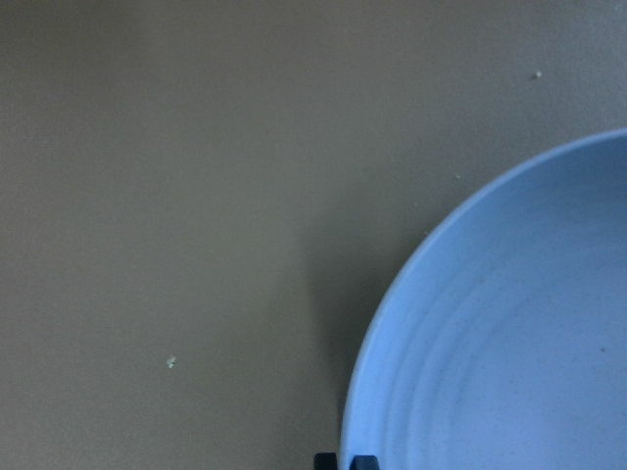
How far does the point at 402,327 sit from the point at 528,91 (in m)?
0.101

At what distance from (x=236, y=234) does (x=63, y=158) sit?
6.8cm

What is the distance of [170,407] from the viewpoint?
16.5 cm

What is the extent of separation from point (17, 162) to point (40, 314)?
2.20 inches

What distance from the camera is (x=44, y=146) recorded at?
16.5 centimetres

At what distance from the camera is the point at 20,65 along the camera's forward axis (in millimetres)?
165

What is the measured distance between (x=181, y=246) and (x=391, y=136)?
8.7cm

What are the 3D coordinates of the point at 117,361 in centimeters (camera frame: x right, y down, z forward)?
(-7.1, 4.5, 16.5)

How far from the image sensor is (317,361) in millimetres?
167

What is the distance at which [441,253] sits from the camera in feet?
0.513

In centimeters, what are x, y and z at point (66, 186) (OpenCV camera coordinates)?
(-9.0, -1.9, 16.5)

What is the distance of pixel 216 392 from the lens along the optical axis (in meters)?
0.166

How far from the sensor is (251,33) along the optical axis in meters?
0.168

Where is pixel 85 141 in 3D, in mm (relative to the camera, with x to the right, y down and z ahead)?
(-83, -35, 165)

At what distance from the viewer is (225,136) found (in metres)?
0.167

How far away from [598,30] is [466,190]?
0.080 m

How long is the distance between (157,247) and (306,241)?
5.4cm

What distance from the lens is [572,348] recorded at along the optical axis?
16.3 centimetres
